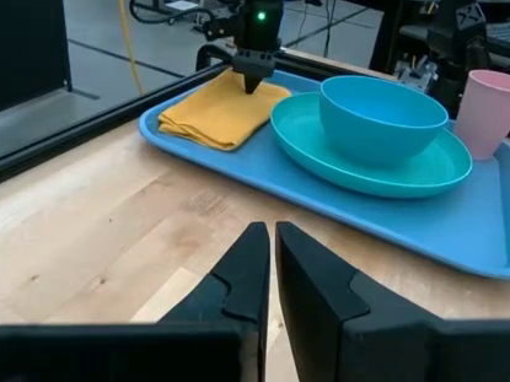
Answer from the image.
**Question:** If the camera swivels sideways, in which direction, left or right, does the tray seen at (468, 227) get centred before it is lost?
**Answer:** right

**Question:** Would the bowl seen at (363, 122) survive a crop that discards the left half of the image?
**Answer:** yes

**Question:** Is a rightward sweep from the image centre the one that risks meeting the turquoise plate seen at (436, 168)?
**Answer:** yes

